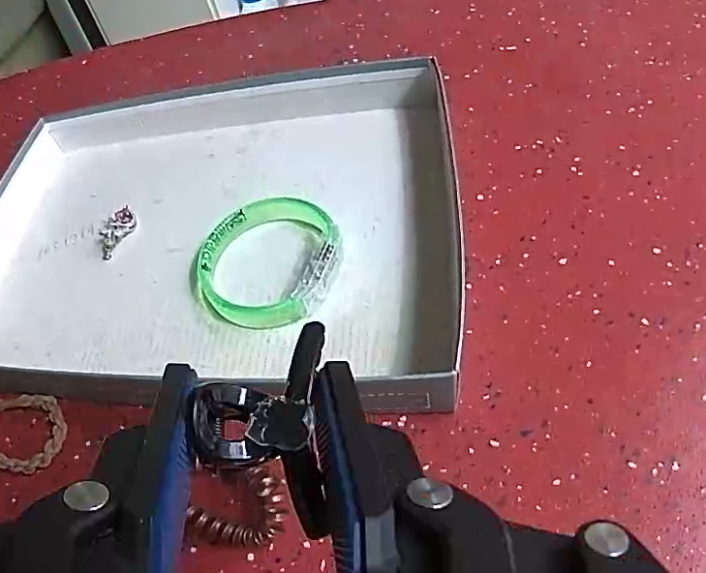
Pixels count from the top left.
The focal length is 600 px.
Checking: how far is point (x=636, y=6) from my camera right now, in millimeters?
Approx. 401 mm.
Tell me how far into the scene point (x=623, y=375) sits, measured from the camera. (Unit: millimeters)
Approx. 243 mm.
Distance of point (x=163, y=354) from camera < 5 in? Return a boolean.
False
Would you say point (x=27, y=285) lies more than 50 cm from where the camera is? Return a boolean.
False
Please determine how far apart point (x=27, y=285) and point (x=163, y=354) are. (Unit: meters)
Approx. 0.121 m.
